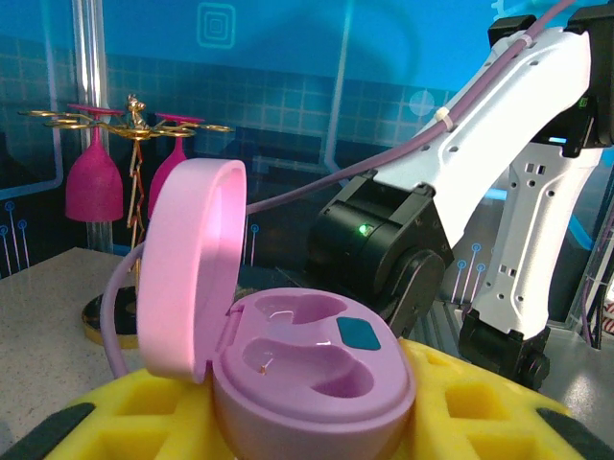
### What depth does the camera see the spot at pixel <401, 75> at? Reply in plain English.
The camera sees the spot at pixel <401, 75> at a depth of 66.4 cm.

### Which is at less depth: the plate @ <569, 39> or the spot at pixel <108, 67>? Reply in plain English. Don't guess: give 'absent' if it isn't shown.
absent

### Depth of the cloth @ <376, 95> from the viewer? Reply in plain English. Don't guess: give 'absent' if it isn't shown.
absent

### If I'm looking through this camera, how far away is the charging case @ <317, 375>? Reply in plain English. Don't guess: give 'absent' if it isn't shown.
In camera coordinates, the charging case @ <317, 375> has a depth of 7.8 cm.

